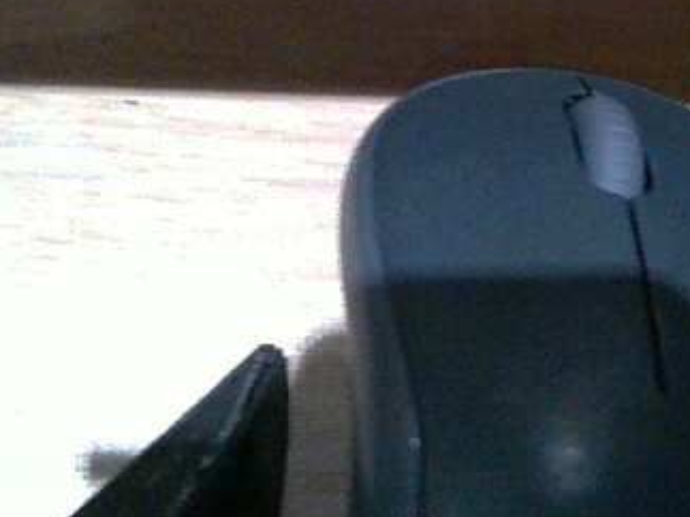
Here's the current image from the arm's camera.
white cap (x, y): not in the image
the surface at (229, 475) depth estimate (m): 0.085
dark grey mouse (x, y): (594, 398)
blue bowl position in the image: not in frame
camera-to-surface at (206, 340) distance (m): 0.113
